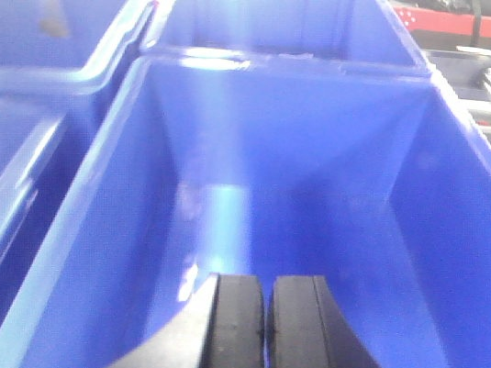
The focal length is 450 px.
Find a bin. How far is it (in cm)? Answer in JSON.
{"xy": [362, 31], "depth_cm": 77.8}
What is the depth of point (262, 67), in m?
0.51
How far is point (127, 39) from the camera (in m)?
0.49
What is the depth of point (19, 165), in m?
0.34
